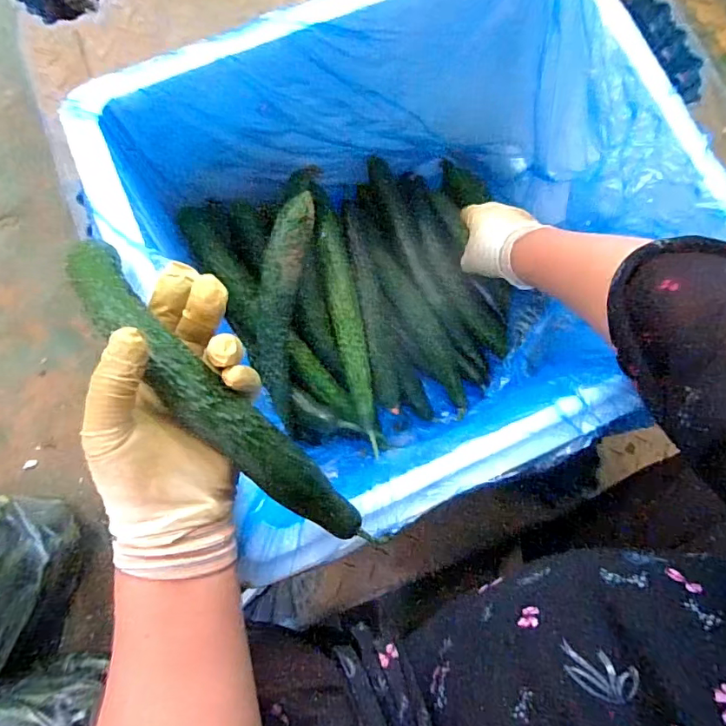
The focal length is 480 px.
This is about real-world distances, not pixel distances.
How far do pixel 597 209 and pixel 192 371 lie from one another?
14.80 inches

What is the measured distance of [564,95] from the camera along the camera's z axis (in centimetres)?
46.2

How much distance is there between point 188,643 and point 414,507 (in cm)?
15.5

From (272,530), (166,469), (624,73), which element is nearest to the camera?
(166,469)

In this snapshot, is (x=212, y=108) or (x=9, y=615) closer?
(x=212, y=108)

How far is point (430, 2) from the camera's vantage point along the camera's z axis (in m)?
0.42

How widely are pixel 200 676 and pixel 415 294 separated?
424 mm

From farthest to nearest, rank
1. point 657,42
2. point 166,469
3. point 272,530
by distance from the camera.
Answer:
point 657,42 → point 272,530 → point 166,469

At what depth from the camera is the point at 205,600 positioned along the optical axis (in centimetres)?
26.1

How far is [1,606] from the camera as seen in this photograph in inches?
22.23

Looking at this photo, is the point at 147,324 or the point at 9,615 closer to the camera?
the point at 147,324

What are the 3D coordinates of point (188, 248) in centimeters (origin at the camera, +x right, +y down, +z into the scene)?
(-17.2, -11.3, 47.5)

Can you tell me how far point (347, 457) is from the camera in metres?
0.52

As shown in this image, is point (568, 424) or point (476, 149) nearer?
point (568, 424)

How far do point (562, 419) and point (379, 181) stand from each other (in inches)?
15.25

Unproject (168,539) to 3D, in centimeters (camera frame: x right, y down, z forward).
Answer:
(-10.3, 9.3, 25.4)

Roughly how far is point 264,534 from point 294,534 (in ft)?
0.07

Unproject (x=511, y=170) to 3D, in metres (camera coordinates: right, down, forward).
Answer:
(0.181, -0.234, 0.585)

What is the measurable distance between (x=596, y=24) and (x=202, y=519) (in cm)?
48.7

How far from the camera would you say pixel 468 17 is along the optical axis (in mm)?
451

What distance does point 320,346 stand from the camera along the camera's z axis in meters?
0.52

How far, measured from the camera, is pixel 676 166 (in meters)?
0.38

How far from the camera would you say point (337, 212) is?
541 millimetres
